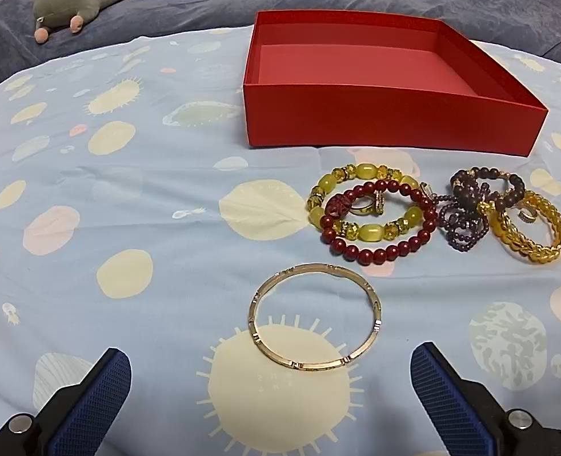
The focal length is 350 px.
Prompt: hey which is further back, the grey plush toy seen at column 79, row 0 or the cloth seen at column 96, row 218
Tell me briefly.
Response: Looks like the grey plush toy.

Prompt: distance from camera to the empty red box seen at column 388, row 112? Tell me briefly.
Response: 0.226 m or so.

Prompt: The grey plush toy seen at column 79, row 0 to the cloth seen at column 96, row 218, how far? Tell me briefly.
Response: About 1.050 m.

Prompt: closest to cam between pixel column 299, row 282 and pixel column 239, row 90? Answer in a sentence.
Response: That would be pixel column 299, row 282.

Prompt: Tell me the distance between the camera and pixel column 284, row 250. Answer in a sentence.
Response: Its depth is about 0.189 m.

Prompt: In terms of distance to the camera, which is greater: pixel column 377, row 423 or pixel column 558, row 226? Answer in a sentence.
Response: Pixel column 558, row 226 lies farther out.

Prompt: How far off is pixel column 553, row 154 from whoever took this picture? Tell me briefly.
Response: Roughly 0.255 m.

